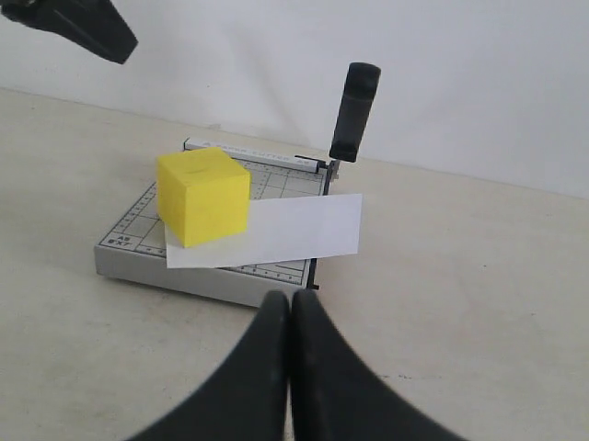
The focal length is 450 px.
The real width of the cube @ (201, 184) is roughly 0.085 m.
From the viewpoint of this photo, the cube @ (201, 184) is 0.361 m away.
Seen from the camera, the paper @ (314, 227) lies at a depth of 0.431 m.
